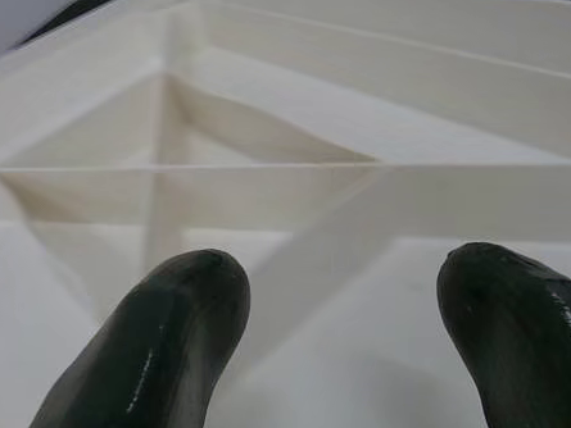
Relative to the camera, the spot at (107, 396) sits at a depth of 58 mm.
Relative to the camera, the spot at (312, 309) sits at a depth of 154 mm.
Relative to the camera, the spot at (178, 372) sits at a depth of 64 mm.
